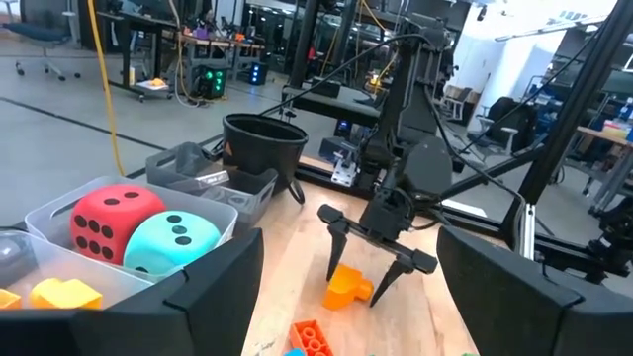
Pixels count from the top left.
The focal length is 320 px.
estimated depth of the brick at pixel (348, 285):
0.43 meters
the surface at (292, 277) camera range:
0.46 meters
closest to lens, the surface at (171, 127) or the surface at (457, 220):
the surface at (457, 220)
far object the surface at (183, 139) vs the surface at (65, 141):
the surface at (183, 139)
nearest pick (the surface at (249, 309), the surface at (252, 61)):
the surface at (249, 309)
straight-line distance the brick at pixel (348, 285) to the surface at (252, 61):
5.41 meters
